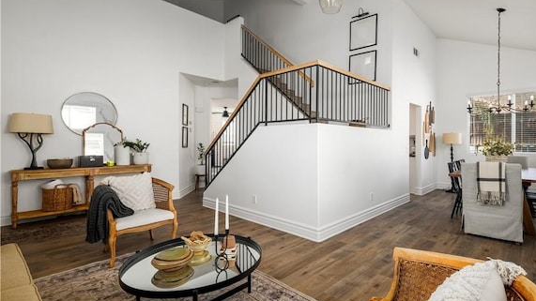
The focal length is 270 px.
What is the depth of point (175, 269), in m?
1.91
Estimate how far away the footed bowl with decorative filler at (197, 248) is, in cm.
212.7
